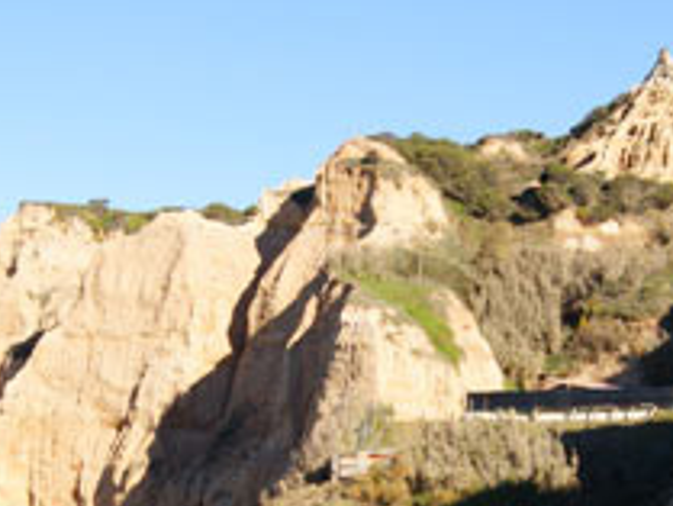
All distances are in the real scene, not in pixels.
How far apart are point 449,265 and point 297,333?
16.3 feet

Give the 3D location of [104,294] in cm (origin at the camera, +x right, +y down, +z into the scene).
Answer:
(-466, 85, 3458)

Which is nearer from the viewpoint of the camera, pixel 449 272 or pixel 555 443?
pixel 555 443

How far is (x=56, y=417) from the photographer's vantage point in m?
33.8

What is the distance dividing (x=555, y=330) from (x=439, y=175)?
23.7 feet

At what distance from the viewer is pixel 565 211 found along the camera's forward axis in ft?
125

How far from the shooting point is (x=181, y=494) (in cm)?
3064

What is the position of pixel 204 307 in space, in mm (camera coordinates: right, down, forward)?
(-2604, 1092, 33966)

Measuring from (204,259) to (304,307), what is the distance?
4.04m

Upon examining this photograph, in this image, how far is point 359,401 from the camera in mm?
27253

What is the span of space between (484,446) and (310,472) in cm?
303

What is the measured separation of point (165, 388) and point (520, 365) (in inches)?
267

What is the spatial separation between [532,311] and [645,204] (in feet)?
20.1

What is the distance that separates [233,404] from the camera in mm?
32202

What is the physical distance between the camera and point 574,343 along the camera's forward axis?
33433 millimetres

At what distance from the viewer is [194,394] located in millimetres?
33148

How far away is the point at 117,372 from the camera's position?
111ft

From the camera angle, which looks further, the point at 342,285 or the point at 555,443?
the point at 342,285

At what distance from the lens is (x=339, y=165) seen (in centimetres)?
3679

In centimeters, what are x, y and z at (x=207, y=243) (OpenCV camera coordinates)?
(-262, -19, 3514)
